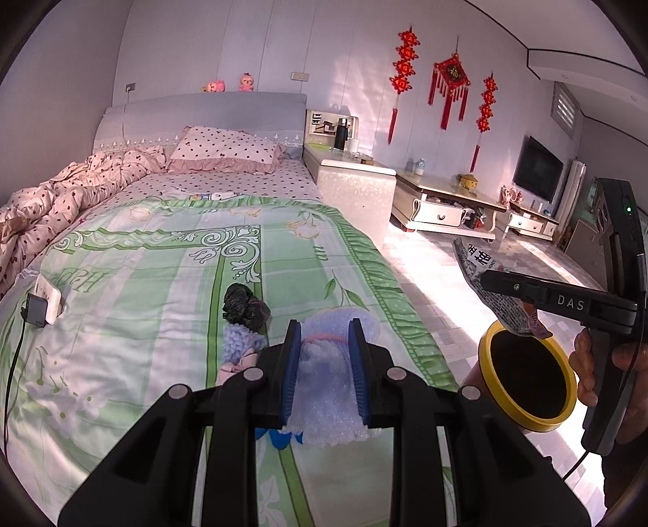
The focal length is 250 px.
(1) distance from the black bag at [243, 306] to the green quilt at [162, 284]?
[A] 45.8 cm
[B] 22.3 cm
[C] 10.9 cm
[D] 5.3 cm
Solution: B
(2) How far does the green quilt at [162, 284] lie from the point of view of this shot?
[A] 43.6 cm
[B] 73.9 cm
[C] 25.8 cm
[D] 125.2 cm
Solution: A
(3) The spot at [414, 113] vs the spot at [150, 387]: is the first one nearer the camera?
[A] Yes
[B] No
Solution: B
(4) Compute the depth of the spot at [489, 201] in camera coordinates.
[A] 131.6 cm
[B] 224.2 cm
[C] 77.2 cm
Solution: B
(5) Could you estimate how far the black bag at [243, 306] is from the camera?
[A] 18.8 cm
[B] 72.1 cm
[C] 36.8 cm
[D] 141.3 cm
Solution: C
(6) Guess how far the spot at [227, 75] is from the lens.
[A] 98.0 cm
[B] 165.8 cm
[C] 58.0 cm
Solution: B
